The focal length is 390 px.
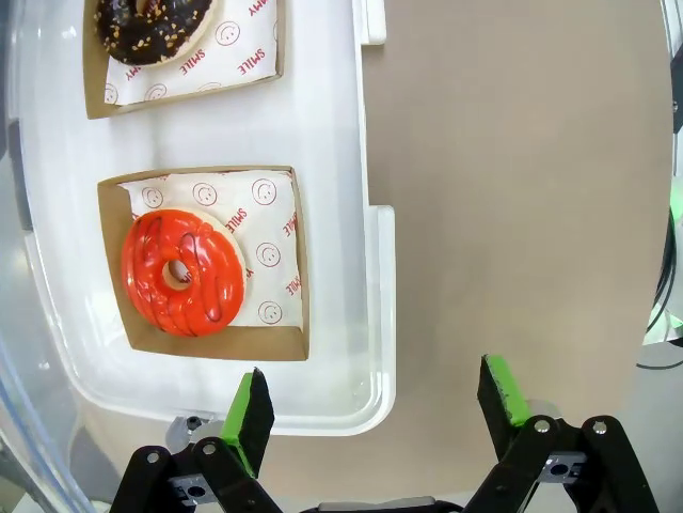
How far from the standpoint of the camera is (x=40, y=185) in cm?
25.4

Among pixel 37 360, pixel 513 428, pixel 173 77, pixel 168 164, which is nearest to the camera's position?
pixel 513 428

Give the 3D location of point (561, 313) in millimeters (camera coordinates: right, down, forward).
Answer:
(178, 42, 275)

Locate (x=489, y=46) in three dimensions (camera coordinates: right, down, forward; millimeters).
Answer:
(99, -142, 216)

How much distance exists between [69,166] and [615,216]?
17.11 inches

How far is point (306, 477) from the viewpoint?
0.347 m

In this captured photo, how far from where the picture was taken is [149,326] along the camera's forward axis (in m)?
0.270

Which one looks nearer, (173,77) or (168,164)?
(173,77)

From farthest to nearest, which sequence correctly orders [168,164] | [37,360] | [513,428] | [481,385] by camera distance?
[37,360] > [168,164] > [481,385] > [513,428]

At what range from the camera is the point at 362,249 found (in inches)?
9.89

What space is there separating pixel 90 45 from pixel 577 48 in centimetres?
34.1

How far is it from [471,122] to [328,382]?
0.215 m

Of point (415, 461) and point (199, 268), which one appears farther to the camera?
point (415, 461)

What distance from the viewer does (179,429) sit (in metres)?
0.271

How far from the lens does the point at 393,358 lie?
0.870ft

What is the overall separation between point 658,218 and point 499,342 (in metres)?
0.177

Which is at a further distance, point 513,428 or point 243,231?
point 243,231

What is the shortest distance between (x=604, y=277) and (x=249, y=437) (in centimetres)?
28.9

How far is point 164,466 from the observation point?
0.087 metres

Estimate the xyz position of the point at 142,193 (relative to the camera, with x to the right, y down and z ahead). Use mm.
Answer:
(-143, -48, 252)

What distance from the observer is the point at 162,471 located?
86 millimetres

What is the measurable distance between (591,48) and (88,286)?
44.5 cm

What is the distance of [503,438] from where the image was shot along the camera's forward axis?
103 millimetres
